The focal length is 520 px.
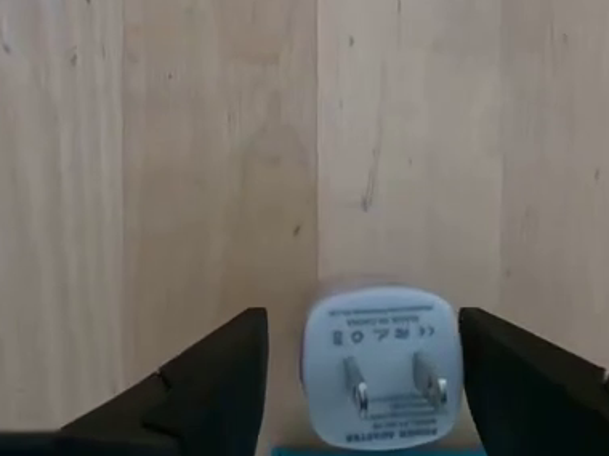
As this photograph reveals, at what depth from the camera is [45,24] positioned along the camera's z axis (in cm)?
12.5

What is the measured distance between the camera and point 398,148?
128 millimetres

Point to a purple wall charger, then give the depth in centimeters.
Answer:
(377, 359), 9.1 centimeters

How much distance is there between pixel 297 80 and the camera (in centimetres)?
12.7

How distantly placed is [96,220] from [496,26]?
10.8 centimetres

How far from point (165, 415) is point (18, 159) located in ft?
0.293

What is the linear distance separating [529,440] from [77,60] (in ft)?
0.404

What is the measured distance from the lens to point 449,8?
0.423ft

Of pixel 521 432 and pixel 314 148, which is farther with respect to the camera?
pixel 314 148

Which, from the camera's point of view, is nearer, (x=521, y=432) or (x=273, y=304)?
(x=521, y=432)

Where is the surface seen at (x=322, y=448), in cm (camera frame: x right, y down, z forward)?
(0.5, 5.4, 12.5)

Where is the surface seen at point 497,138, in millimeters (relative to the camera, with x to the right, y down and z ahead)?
(48, -22, 129)

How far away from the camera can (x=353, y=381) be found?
0.294 ft

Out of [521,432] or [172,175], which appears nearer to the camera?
[521,432]

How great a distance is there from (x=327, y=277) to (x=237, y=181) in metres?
0.032

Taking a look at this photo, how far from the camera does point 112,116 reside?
0.411 feet

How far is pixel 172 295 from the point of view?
125mm

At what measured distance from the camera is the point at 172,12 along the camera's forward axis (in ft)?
0.414
